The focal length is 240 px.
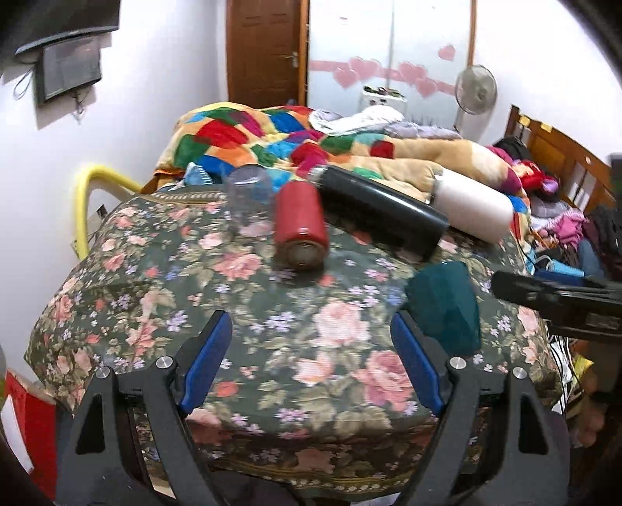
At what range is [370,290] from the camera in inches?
10.33

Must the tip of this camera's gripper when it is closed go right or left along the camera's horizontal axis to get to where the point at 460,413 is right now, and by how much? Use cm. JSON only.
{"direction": "right", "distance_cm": 4.3}

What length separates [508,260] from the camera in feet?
0.961

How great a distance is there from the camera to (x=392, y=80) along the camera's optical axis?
1621 mm

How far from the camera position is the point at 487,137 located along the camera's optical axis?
55.93 inches

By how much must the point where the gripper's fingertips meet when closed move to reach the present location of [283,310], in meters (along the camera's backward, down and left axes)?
(-0.114, 0.028, 0.029)

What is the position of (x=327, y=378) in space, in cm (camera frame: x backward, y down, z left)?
(-19.5, 11.5, -1.5)

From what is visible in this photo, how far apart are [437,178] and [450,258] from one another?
120 mm

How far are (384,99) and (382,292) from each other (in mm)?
1783

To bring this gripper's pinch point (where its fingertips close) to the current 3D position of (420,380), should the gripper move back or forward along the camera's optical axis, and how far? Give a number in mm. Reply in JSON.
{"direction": "back", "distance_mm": 57}

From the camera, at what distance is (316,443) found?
0.541 ft

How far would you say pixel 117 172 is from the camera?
37.79 inches

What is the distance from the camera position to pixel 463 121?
1724 millimetres

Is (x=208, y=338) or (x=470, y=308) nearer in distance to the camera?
(x=208, y=338)

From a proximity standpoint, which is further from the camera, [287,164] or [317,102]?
[317,102]

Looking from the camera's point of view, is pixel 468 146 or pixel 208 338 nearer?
pixel 208 338

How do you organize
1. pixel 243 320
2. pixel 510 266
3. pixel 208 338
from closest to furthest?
pixel 208 338 → pixel 243 320 → pixel 510 266

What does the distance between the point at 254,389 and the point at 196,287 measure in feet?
0.464

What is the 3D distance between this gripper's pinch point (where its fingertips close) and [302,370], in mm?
102

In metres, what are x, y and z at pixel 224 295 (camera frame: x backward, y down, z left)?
(-0.258, 0.050, 0.099)

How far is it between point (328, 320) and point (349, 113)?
2139mm

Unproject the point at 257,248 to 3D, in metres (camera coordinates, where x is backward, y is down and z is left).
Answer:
(-0.312, -0.004, 0.070)

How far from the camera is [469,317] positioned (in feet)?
0.540

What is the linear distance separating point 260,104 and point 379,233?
272.6cm

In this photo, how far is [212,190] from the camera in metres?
0.542

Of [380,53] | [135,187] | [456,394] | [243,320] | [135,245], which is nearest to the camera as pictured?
[456,394]

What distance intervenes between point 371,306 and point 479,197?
23.0cm
